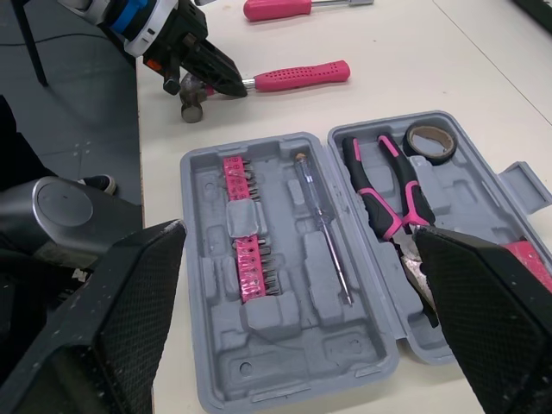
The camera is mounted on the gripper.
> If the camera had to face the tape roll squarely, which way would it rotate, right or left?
right
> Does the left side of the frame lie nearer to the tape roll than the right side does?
no
